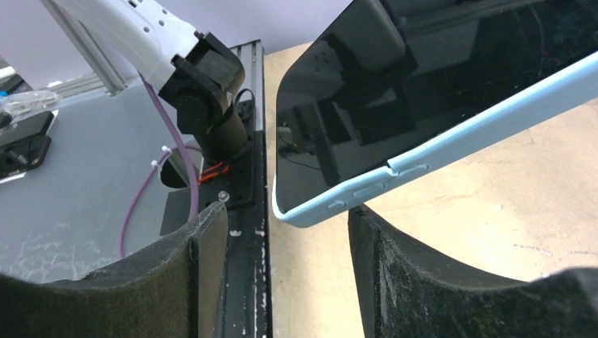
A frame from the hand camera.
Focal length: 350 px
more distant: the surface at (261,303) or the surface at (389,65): The surface at (261,303)
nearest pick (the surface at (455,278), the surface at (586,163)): The surface at (455,278)
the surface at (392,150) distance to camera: 9.3 centimeters
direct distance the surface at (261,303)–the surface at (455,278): 28.3 centimeters
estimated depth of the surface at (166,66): 34.5 centimeters
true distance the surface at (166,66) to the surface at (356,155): 29.9 centimeters
